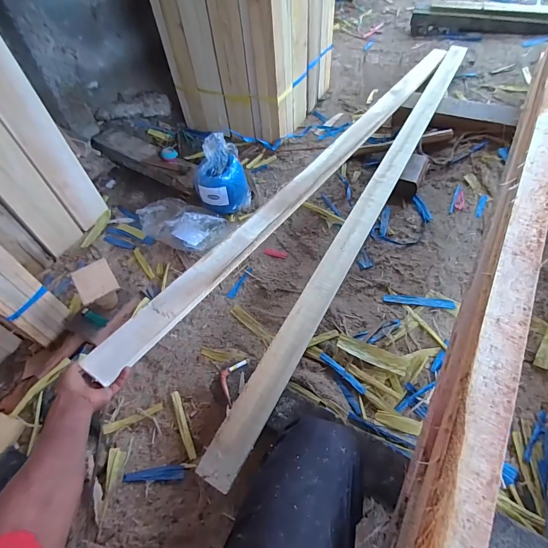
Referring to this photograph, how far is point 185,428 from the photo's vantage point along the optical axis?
0.77 meters

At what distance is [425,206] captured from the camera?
3.741 ft

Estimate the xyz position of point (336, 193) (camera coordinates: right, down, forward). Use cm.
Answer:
(22.3, -28.8, 118.9)

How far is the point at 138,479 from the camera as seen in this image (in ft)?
2.32

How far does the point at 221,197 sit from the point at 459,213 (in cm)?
80.3

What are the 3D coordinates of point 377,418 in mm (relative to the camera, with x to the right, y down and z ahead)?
(238, 332, 765)

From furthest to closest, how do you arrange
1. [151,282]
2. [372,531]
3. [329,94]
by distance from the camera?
1. [329,94]
2. [151,282]
3. [372,531]

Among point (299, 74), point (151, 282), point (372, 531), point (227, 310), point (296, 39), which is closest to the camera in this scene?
point (372, 531)

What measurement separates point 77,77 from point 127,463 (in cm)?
142.5

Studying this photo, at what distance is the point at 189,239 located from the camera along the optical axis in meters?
1.08

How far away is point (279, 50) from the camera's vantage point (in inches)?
44.83

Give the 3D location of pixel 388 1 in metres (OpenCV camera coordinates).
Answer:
(0.723, -1.720, 2.097)

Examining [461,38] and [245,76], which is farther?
[461,38]

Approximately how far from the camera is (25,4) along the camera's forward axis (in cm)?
101.5

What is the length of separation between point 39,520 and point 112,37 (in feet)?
5.55

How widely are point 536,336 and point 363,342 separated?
0.44m

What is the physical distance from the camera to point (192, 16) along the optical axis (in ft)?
3.81

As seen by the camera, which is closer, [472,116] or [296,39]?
[296,39]

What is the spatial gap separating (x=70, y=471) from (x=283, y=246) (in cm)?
79.9

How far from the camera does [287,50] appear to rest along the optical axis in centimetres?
119.0

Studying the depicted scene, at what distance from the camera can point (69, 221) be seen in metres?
1.14

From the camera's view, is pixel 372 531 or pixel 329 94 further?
pixel 329 94

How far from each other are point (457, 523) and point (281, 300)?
0.61 m
